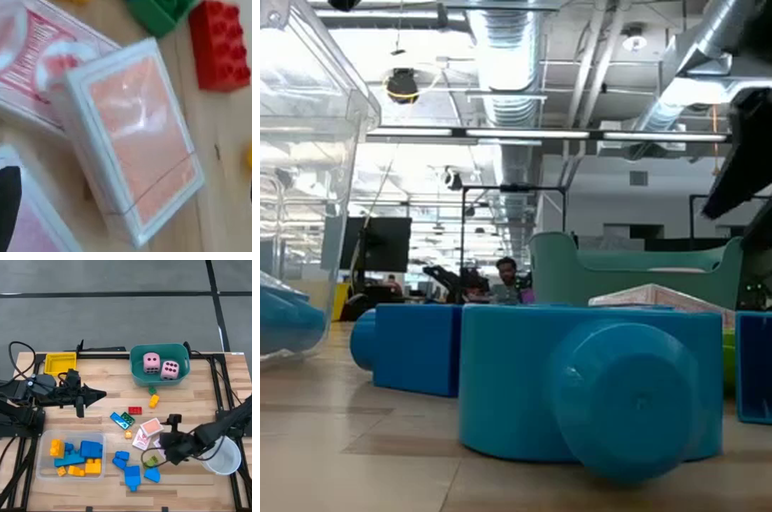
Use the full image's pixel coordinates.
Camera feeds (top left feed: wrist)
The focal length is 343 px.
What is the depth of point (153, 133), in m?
0.174
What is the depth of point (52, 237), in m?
0.155
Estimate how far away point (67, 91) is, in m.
0.155
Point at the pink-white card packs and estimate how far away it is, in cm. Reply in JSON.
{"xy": [131, 143], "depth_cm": 16.5}
